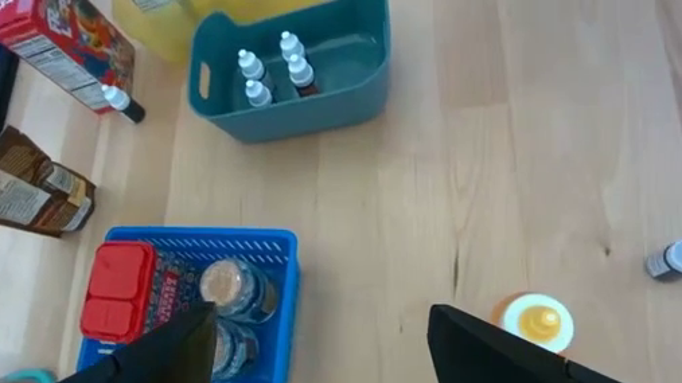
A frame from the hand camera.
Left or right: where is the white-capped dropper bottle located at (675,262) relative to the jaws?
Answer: right
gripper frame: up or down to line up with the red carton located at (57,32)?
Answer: up
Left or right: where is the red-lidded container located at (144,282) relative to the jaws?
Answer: left
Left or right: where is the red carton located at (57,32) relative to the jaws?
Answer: left
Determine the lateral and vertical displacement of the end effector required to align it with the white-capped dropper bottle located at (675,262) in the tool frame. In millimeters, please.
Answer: right: 198 / down: 31
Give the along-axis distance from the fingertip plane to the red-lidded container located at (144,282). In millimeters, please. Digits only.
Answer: 154
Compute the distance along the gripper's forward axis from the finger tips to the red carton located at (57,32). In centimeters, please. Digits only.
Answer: 30.1
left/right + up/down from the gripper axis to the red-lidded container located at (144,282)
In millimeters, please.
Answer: left: 97 / down: 61
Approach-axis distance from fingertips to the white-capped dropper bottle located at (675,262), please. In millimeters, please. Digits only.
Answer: 115
